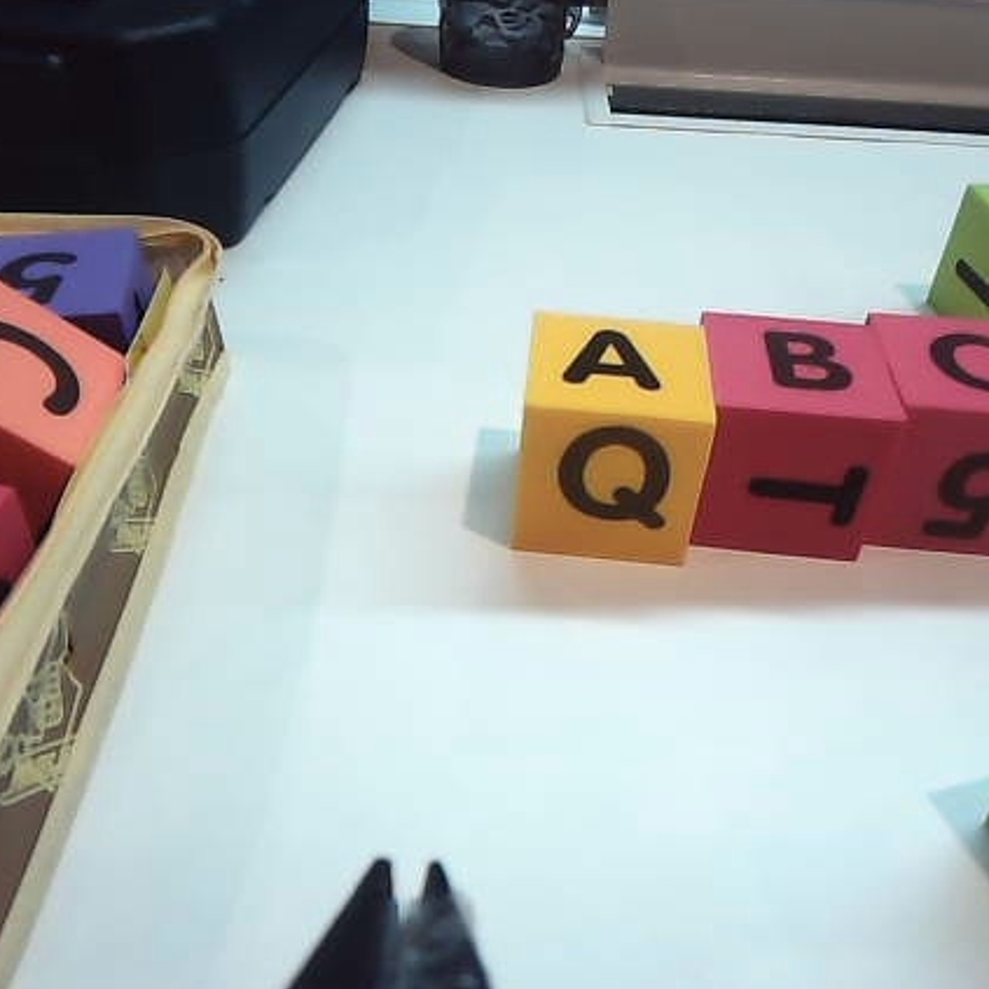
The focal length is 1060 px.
How broad is the yellow-orange block seen at (620,417)?
Answer: 4.9 cm
